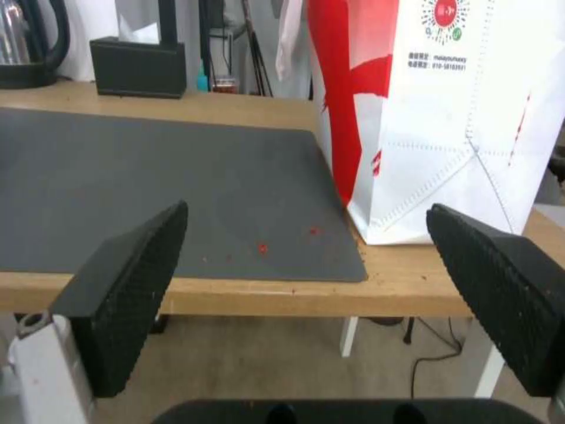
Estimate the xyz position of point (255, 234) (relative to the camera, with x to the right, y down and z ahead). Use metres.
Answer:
(-0.032, 0.020, 0.329)

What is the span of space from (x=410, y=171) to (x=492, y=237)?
227 millimetres

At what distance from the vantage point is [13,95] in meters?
0.63

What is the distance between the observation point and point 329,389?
1127 millimetres

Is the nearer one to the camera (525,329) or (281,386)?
(525,329)

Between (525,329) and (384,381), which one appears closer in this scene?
(525,329)

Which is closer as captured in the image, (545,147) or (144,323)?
(144,323)

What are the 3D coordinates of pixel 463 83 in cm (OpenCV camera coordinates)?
(17.9, -9.4, 27.7)

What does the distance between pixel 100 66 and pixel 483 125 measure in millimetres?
792

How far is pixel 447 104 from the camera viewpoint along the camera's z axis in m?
0.28

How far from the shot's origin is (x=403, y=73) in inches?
10.95

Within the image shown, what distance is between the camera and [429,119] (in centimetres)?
28.8

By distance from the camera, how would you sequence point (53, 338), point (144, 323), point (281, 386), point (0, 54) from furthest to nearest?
point (281, 386)
point (0, 54)
point (144, 323)
point (53, 338)

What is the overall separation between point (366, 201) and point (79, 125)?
1.748 ft

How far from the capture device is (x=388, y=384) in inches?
46.11

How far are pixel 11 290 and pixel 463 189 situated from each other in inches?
17.49

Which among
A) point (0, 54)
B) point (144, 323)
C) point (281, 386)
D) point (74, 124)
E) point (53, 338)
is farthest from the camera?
point (281, 386)

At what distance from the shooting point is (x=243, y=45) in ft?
8.02

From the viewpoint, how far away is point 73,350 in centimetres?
6.5

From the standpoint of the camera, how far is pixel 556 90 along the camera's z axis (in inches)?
10.95

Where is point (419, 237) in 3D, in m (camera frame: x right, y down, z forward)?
(0.158, 0.022, 0.326)

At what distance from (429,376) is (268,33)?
2403 mm
